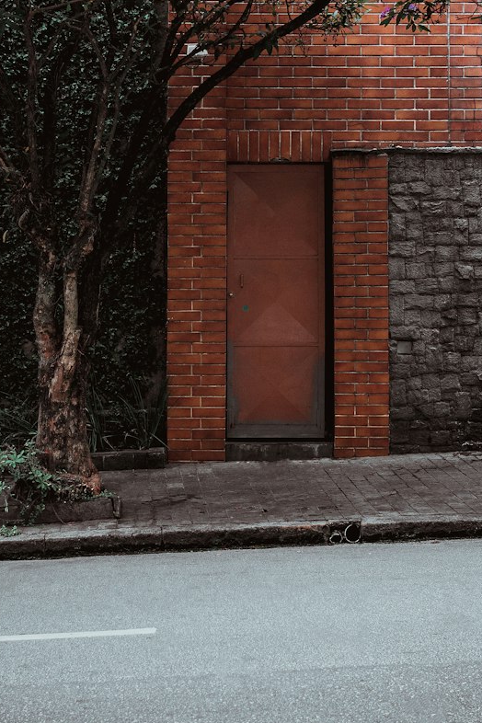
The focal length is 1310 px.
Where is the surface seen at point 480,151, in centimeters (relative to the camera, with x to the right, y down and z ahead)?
(221, -194, 1211)

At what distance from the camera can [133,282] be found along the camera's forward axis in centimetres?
1211

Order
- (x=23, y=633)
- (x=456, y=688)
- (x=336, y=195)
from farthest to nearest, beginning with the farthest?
(x=336, y=195) → (x=23, y=633) → (x=456, y=688)

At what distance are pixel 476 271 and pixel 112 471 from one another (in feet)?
12.5

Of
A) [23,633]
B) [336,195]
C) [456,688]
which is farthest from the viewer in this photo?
[336,195]

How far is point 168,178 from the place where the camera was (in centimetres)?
1196

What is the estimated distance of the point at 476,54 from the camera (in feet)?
39.9

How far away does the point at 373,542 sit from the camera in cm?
934

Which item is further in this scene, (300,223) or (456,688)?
(300,223)

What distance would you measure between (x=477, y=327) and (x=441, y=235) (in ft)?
2.98

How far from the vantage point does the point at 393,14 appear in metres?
9.57

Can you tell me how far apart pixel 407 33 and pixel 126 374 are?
4119mm

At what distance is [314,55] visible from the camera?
1202cm

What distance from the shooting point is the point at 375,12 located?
39.5 feet

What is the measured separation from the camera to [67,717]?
525 cm

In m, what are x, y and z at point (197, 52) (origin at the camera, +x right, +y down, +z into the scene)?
(-0.34, -2.43, 10.20)

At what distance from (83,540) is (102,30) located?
186 inches

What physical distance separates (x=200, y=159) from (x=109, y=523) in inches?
155

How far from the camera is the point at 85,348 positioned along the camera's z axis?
9899mm

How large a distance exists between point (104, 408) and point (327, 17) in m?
4.06

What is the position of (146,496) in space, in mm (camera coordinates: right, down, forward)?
(-747, 1057, 10499)

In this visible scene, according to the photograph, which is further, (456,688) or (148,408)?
(148,408)

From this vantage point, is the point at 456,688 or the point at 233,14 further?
the point at 233,14
